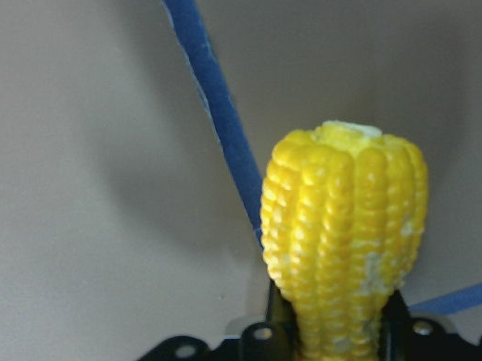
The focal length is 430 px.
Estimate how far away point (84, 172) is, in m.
0.164
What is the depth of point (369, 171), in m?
0.122
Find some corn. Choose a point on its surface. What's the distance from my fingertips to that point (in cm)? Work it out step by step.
Where the fingertips would meet: pixel (329, 294), depth ≈ 16.0 cm
Corn: pixel (344, 199), depth ≈ 12.1 cm
Ahead = object depth - fingertip depth = 12.1 - 16.0 = -3.9 cm
Right of the fingertips ≈ 0.1 cm
Down from the fingertips ≈ -4.1 cm
Straight-line distance = √(ahead² + right² + down²) = √((-3.9)² + 0.1² + (-4.1)²) = 5.7 cm
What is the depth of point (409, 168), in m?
0.127
